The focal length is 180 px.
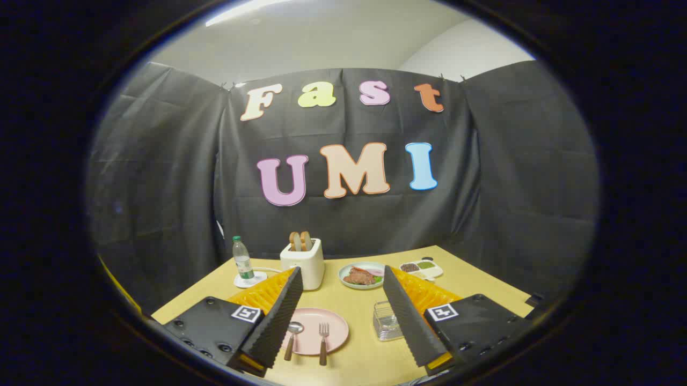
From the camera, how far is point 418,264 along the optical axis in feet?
2.200

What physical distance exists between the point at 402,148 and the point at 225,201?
3.602 feet

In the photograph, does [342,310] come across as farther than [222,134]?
No

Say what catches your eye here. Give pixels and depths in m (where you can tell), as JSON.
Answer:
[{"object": "small white divided tray", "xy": [422, 268], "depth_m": 0.626}, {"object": "white toaster", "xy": [304, 262], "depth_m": 0.523}, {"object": "clear bottle", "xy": [242, 260]}, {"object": "spoon", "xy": [293, 339]}, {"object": "wire cutlery holder", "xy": [387, 321]}, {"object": "bench", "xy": [365, 364]}]

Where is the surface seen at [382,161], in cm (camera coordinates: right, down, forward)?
(19.4, -24.2, 92.3)

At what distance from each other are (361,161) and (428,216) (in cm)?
51.4

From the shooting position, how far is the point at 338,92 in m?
0.908

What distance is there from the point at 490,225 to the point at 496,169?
39.7cm

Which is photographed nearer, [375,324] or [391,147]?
[375,324]

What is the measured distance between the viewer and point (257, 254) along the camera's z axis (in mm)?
911

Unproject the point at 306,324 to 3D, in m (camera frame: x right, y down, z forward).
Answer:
(-0.108, 0.385, 0.351)

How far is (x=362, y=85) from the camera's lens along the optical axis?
91.6 cm

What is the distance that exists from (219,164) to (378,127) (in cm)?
100.1

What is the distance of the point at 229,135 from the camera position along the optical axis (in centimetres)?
87.2

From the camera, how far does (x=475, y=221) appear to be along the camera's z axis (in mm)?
898

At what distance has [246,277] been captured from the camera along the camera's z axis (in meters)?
0.532

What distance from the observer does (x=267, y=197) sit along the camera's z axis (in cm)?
91.0

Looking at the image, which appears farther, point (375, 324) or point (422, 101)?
point (422, 101)
